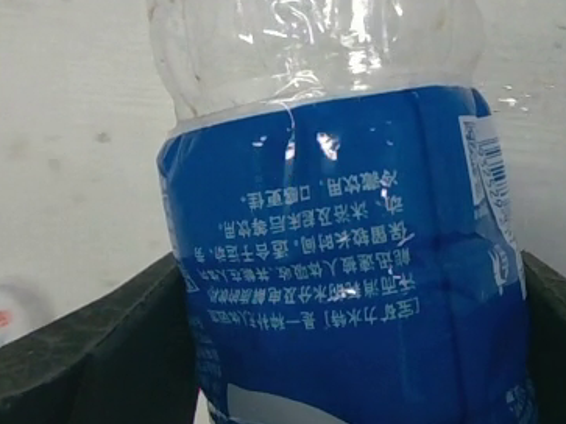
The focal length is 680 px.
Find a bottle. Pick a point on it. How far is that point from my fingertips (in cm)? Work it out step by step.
Where the fingertips would meet: pixel (357, 259), depth ~ 14.9 cm
Bottle: pixel (332, 162), depth ~ 10.0 cm
Forward = object depth - fingertip depth = 10.0 - 14.9 = -4.9 cm
Right of the fingertips ~ -0.3 cm
Down from the fingertips ~ -2.0 cm
Straight-line distance = sqrt(forward**2 + right**2 + down**2) = sqrt((-4.9)**2 + (-0.3)**2 + (-2.0)**2) = 5.3 cm
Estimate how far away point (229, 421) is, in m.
0.11
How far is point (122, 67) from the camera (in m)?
0.23
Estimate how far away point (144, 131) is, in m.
0.23
